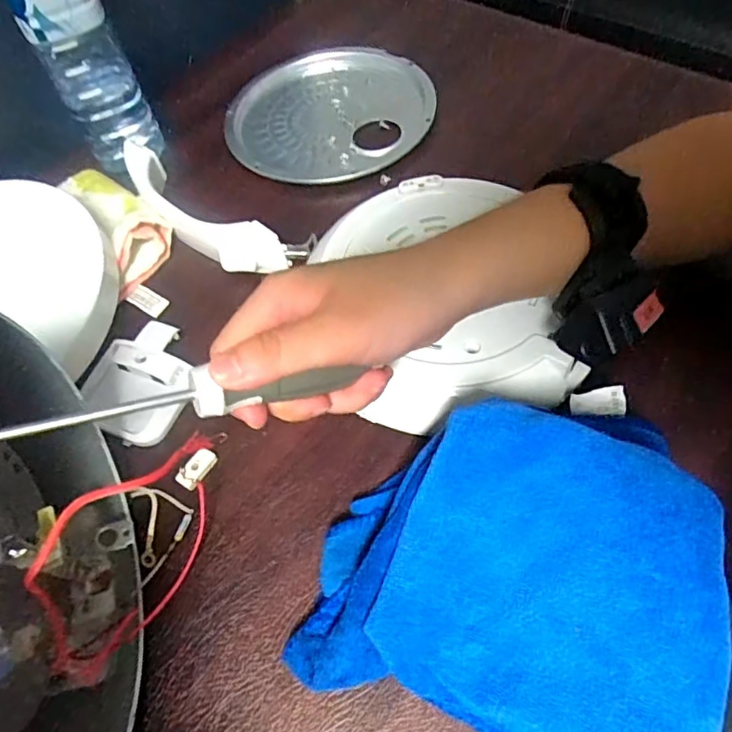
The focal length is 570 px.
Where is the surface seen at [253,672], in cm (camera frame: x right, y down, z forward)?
(-5.7, 15.6, 29.0)

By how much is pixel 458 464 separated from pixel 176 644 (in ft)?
0.580

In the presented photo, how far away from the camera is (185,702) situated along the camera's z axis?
0.284 m

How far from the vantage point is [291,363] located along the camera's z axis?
0.223 m

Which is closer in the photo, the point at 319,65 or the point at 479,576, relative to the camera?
the point at 479,576

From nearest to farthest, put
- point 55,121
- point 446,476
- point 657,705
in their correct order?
point 657,705, point 446,476, point 55,121

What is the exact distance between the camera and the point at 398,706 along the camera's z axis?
27.5cm

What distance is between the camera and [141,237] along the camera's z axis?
1.382 feet

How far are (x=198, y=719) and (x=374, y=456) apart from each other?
0.159m

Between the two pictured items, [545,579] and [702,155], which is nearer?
[545,579]

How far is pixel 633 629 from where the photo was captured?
0.214m

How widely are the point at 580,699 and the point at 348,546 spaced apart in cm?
12.5

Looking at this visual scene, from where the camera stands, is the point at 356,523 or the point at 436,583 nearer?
the point at 436,583

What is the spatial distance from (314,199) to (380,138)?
0.083 metres

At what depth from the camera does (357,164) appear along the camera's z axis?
0.473 m

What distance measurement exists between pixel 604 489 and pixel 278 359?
0.146 meters

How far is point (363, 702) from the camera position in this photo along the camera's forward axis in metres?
0.277

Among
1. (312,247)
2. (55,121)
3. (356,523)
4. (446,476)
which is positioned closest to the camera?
(446,476)

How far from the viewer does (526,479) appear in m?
0.253

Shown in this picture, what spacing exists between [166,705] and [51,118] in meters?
0.434

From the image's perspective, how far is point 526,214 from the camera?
26.7 centimetres

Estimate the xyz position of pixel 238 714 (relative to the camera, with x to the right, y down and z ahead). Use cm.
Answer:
(-6.3, 17.2, 28.1)

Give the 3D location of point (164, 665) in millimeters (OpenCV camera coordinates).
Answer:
(-104, 154, 293)
